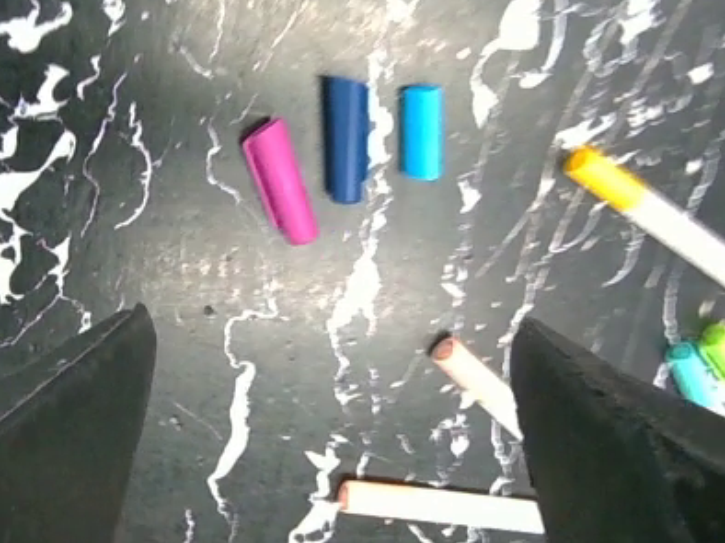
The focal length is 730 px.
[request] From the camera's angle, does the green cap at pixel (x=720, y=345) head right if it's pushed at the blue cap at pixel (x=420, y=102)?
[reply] No.
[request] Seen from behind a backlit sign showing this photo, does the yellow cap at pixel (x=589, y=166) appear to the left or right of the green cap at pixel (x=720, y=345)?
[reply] Right.
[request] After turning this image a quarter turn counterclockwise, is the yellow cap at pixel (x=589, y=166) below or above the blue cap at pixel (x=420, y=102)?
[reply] Above.
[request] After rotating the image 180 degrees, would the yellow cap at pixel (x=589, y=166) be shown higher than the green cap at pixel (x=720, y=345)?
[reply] No.
